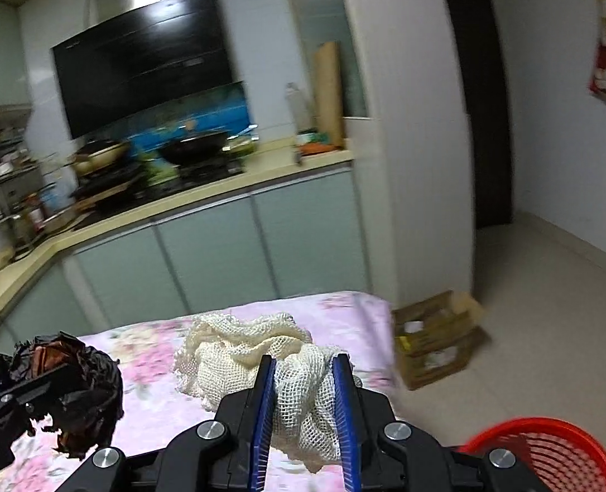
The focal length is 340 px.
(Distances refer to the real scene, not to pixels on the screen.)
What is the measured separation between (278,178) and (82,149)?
2.760 ft

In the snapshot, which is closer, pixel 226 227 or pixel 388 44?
pixel 388 44

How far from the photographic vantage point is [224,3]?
4.459ft

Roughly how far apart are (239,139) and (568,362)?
177.9 cm

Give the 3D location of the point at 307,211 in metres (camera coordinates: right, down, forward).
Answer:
(0.017, -0.127, 1.265)

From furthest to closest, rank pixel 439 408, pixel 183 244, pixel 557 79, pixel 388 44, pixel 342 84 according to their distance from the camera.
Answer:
pixel 557 79 → pixel 183 244 → pixel 342 84 → pixel 439 408 → pixel 388 44

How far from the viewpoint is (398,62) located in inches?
33.89

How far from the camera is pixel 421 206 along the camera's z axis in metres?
1.04

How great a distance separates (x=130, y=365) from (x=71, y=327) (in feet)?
2.87

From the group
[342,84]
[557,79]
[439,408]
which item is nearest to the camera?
[439,408]

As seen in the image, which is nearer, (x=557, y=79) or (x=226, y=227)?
(x=226, y=227)

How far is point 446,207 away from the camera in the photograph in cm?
105.5

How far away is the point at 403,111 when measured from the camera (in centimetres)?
91.8

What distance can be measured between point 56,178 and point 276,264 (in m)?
1.28

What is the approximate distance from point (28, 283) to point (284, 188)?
967 mm

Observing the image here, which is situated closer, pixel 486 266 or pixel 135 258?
pixel 135 258

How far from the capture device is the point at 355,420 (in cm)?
8.0

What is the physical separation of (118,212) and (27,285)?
45.9 cm

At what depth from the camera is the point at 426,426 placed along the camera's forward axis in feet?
3.15

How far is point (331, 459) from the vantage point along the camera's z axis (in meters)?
0.10

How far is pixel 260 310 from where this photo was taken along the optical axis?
538 mm

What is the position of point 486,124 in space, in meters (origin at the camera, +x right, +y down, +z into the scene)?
(1.179, -0.823, 1.912)

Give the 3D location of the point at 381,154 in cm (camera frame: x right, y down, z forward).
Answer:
(22.9, -27.2, 96.6)
